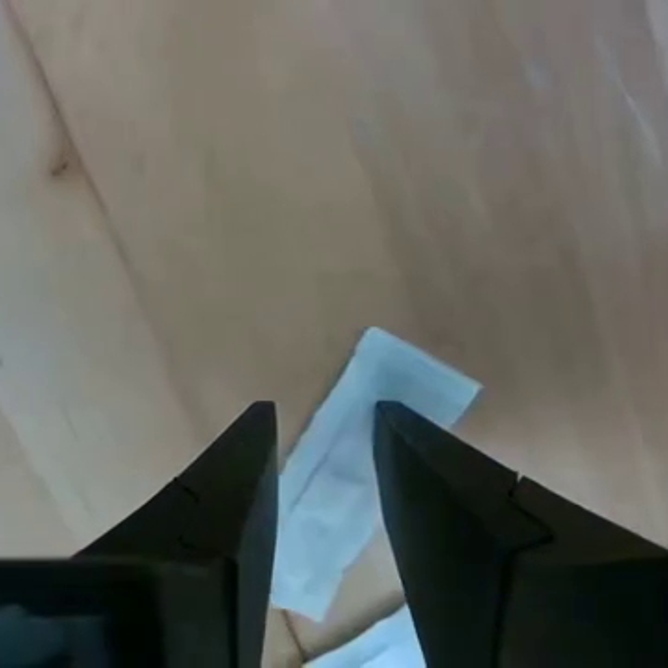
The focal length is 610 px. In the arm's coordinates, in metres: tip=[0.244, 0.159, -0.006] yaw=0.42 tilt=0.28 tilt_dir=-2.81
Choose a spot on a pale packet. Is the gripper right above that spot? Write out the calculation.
Pale packet: pixel (346, 470)
Going straight down, the gripper lands at: (342, 434)
Gap right in the image ≈ 0.001 m
Gap up in the image ≈ -0.007 m
Image right, in the arm's axes = (cos(yaw), sin(yaw)) = (cos(0.42), sin(0.42)) = (0.913, 0.408)
Image up, in the arm's axes = (-sin(yaw), cos(yaw)) = (-0.408, 0.913)
Move = gap right * image right + gap up * image up = 0.001 * (0.913, 0.408) + (-0.007) * (-0.408, 0.913) = (0.004, -0.006) m
Goal = tip + move = (0.244, 0.159) + (0.004, -0.006) = (0.248, 0.153) m
Length of the move = sqrt(0.004^2 + (-0.006)^2) = 0.007 m
Lined up (within 0.02 m)? 0.007 < 0.02, so yes
